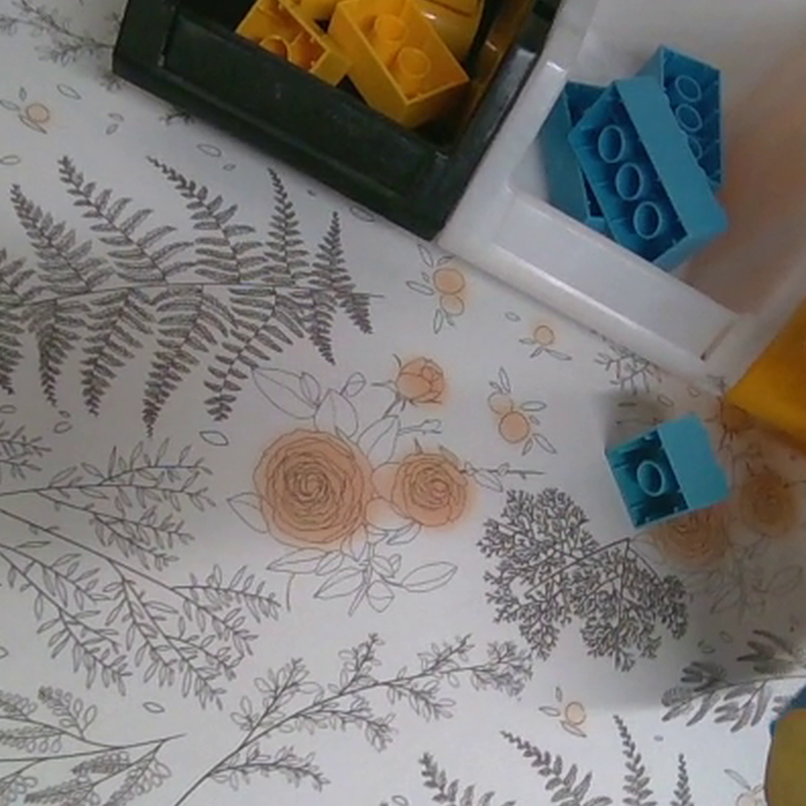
**Question:** As a diptych made by cutting this image in two, which panel omits the white bin at (792, 37), left or right?
**Answer:** Left

**Question:** From the wrist camera's view, if the gripper slides right, is it moving toward or away from the teal-blue lego at (666, 471)?
**Answer:** Toward

**Question:** Assuming grippers parked at each side edge of the image and the closer one picks things up, will the left gripper pick up the black container at (182, 51)?
**Answer:** Yes

